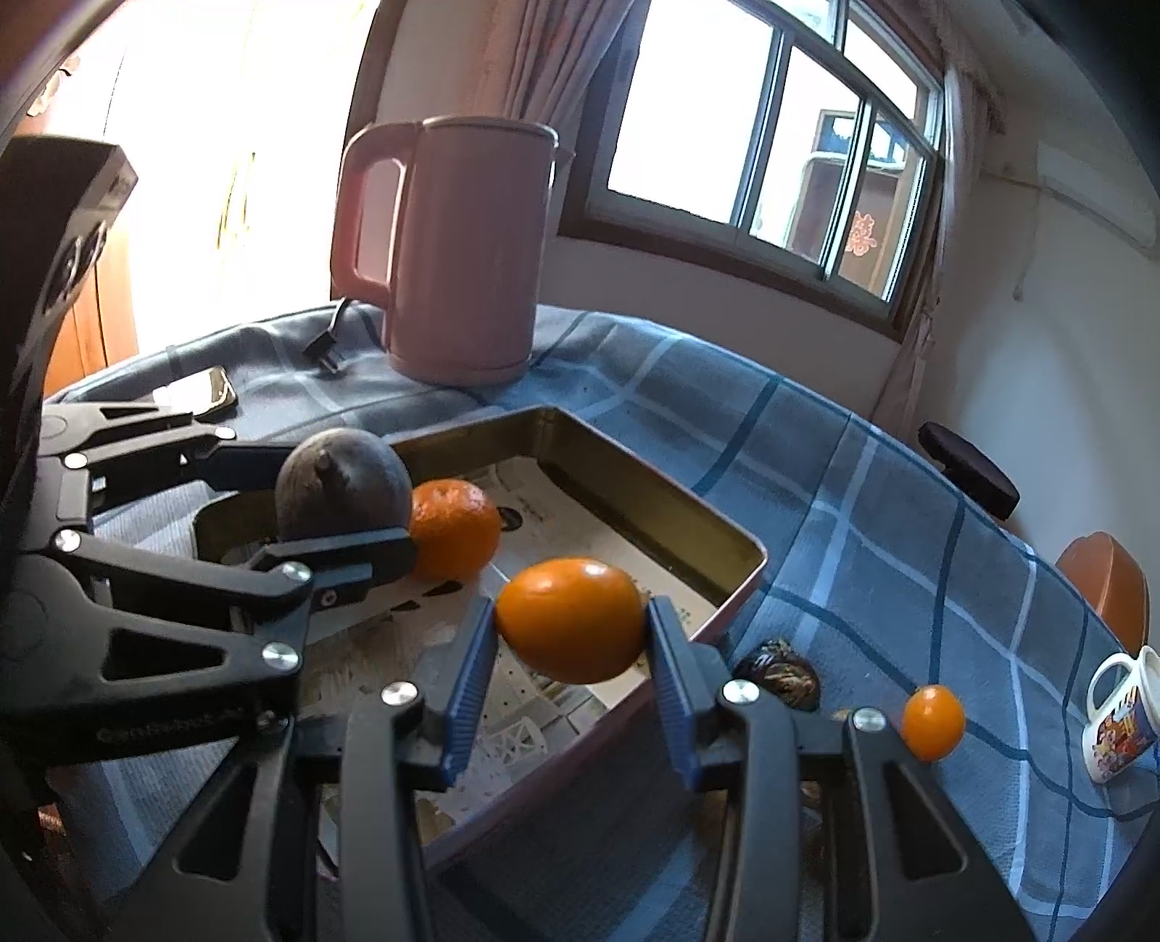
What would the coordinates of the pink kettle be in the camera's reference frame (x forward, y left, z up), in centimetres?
(31.7, 8.6, 15.8)

